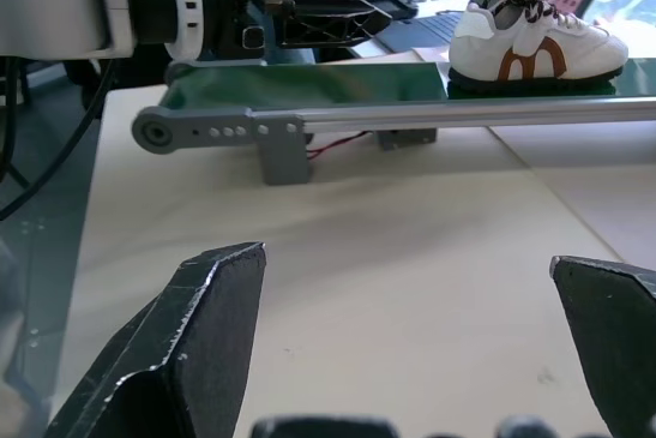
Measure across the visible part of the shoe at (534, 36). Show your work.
Physical size ≈ 13.8 cm
Edge pixels: (451, 41), (609, 33)
Size in pixels = √((609 − 451)² + (41 − 33)²) = 158 px
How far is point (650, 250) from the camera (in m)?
0.342
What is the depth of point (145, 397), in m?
0.057
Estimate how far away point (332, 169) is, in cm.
41.5
